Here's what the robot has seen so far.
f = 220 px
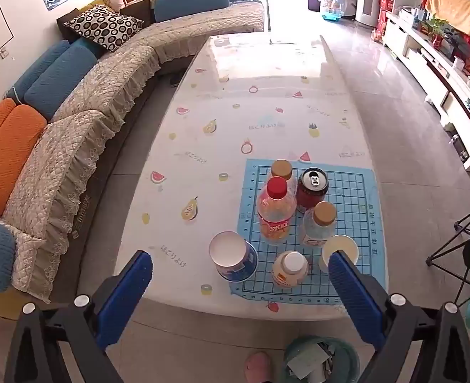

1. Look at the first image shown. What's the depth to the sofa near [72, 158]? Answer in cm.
~84 centimetres
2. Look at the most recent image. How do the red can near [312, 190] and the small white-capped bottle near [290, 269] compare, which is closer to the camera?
the small white-capped bottle
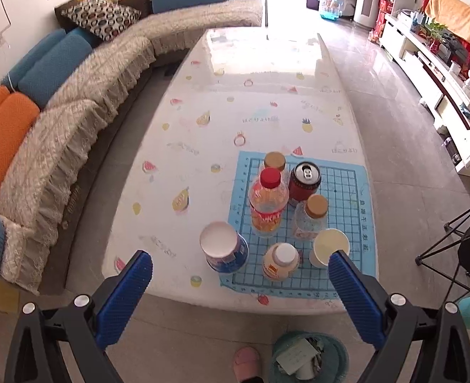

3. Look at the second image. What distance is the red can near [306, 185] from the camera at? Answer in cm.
~41 centimetres
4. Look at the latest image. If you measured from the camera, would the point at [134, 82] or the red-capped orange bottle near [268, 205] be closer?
the red-capped orange bottle near [268, 205]
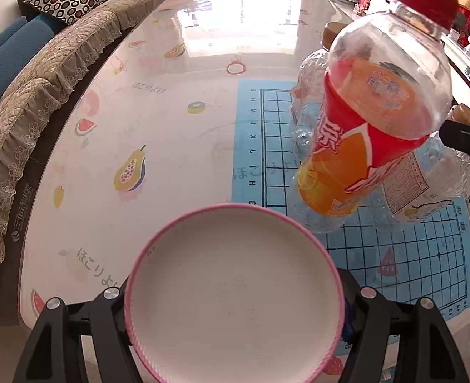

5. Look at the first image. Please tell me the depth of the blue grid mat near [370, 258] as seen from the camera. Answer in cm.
~42 centimetres
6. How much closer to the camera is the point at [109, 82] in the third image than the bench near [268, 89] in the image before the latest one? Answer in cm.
37 centimetres
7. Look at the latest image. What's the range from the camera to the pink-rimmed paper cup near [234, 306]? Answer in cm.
~6 centimetres
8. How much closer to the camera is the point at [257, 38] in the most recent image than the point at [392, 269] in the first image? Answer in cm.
39 centimetres
